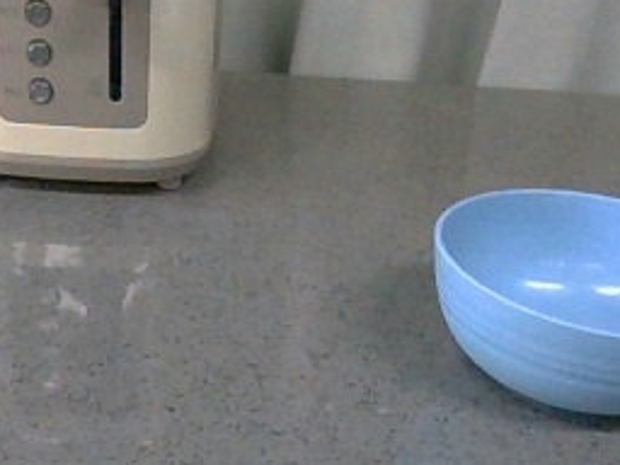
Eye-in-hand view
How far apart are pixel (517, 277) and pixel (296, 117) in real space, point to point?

12.2 inches

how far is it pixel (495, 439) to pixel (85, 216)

10.5 inches

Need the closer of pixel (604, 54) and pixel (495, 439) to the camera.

pixel (495, 439)

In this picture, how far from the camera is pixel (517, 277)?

18.2 inches

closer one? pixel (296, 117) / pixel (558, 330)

pixel (558, 330)

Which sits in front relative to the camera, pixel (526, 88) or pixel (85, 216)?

pixel (85, 216)

